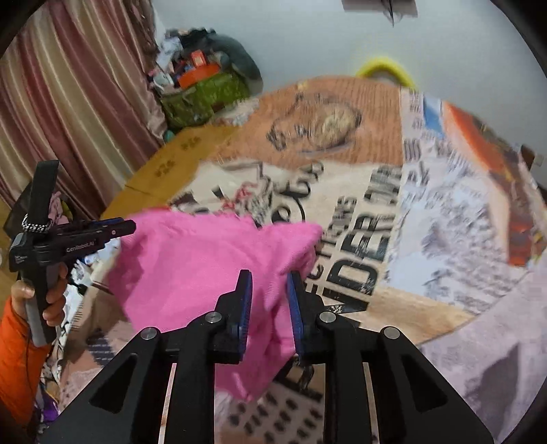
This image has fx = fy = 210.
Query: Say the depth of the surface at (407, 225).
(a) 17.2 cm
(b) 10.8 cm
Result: (a)
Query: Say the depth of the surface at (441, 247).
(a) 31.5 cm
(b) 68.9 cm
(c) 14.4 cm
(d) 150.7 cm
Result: (c)
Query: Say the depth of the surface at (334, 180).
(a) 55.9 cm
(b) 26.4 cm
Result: (b)
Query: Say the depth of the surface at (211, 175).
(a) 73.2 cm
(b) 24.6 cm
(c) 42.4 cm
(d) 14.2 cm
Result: (c)
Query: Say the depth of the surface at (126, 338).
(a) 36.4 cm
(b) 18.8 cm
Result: (b)
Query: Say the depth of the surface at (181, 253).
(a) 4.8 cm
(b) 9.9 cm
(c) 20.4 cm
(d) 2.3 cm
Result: (c)
